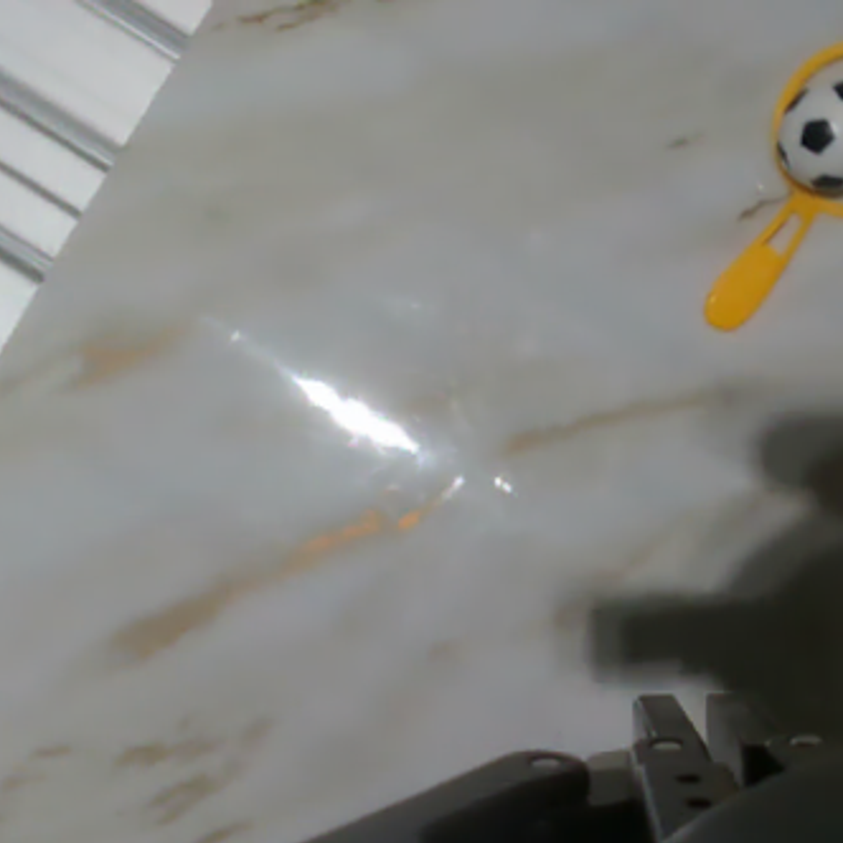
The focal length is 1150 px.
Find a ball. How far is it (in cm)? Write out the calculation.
Location: (831, 135)
Opposite edges: (831, 82), (831, 194)
Size in the image = 194 − 82 = 112 px
Actual size ≈ 3.4 cm
Distance = focal length × actual size / size in the image = 1150 × 3.4 / 112 = 34.9 cm
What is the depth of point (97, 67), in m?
0.400
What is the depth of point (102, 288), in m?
0.400
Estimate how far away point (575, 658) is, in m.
0.398
